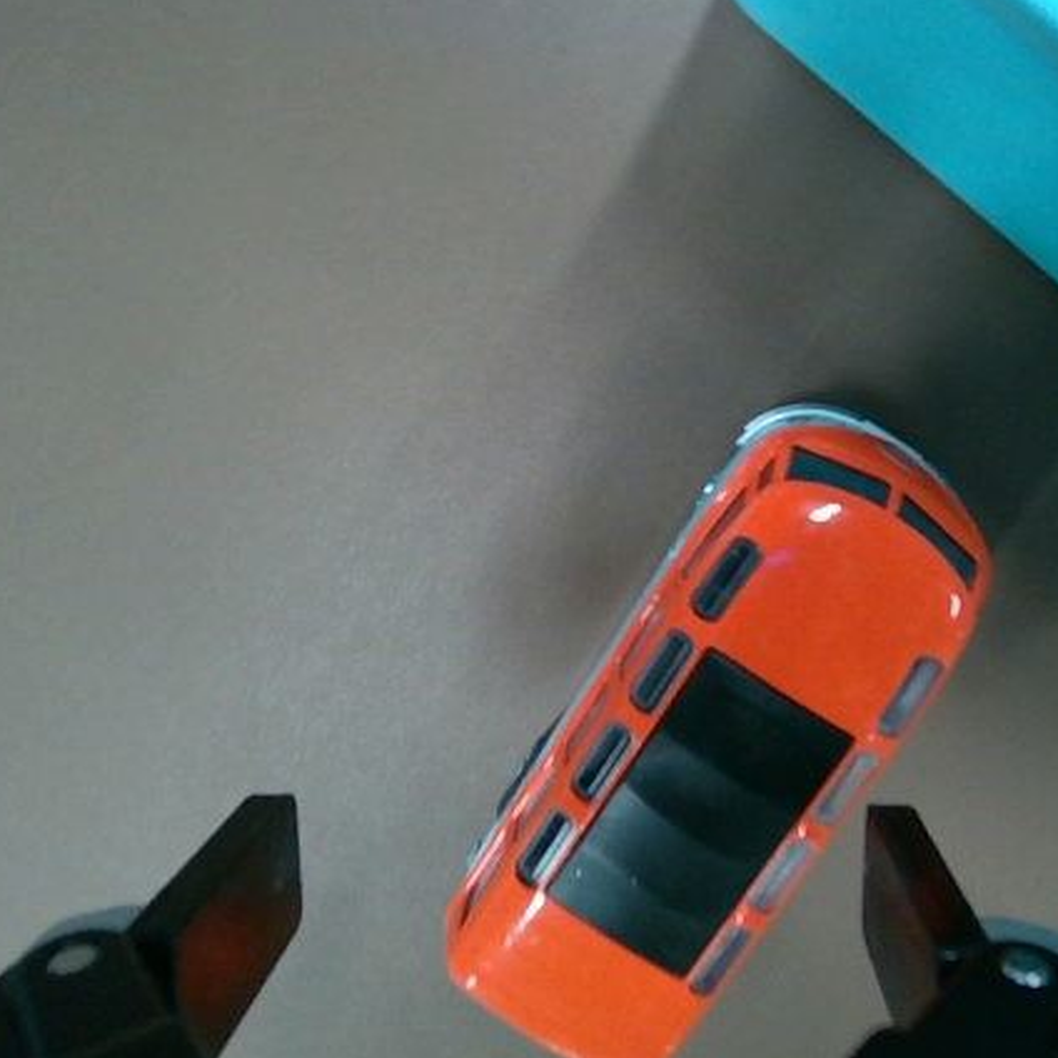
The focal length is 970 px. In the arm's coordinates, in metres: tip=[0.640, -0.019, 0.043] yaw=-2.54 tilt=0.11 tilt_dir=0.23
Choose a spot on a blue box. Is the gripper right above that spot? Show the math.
Blue box: pixel (1036, 16)
Where the gripper would land: (588, 822)
Offset right in the image ≈ 0.055 m
Offset up in the image ≈ 0.108 m
Image right, in the arm's axes = (cos(yaw), sin(yaw)) = (cos(-2.54), sin(-2.54)) = (-0.824, -0.566)
Image up, in the arm's axes = (-sin(yaw), cos(yaw)) = (0.566, -0.824)
Move = offset right × image right + offset up × image up = 0.055 × (-0.824, -0.566) + 0.108 × (0.566, -0.824) = (0.016, -0.120) m
Goal = tip + move = (0.640, -0.019) + (0.016, -0.120) = (0.656, -0.139) m
Distance to move = √(0.016² + (-0.120)²) = 0.121 m
Lined up (within 0.02 m)? 0.121 ≥ 0.02, so no
